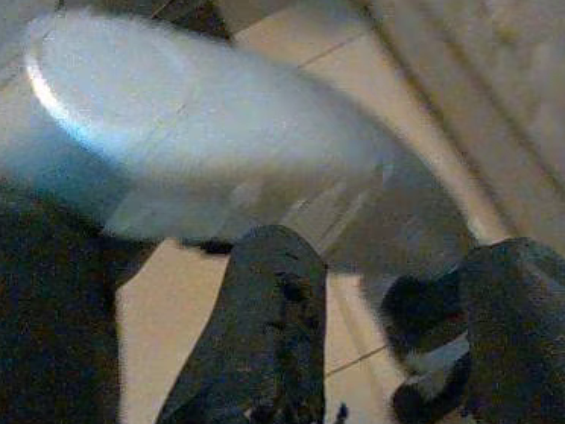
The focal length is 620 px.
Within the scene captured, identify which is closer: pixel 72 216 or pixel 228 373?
pixel 228 373

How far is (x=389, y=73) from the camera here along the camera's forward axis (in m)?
0.96

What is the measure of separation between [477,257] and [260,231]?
34 mm

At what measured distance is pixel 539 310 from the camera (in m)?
0.07

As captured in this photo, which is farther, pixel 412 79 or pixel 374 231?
pixel 412 79

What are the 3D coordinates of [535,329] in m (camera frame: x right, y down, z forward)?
(0.030, 0.014, 0.070)

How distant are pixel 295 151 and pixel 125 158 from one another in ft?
0.25

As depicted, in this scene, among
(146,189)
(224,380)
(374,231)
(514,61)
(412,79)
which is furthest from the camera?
(412,79)

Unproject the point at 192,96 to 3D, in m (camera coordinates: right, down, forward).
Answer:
(-0.036, -0.046, 0.250)

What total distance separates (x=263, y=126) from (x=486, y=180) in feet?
2.05

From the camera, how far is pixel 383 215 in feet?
1.06

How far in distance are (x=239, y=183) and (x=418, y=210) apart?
5.03 inches

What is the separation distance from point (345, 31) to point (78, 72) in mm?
875

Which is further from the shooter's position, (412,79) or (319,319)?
(412,79)

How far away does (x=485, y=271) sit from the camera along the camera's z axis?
0.09 meters

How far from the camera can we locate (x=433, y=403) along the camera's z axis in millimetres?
718

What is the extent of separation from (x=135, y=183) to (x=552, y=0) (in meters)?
0.29

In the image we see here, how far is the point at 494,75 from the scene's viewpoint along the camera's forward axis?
0.58m

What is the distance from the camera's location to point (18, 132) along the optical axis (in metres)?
0.23

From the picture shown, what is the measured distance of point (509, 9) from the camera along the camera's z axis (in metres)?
0.45

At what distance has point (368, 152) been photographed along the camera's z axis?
0.30 m

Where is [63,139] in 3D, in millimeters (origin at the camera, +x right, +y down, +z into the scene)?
(-76, -25, 223)

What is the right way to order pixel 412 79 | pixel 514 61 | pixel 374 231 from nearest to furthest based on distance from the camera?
pixel 374 231
pixel 514 61
pixel 412 79
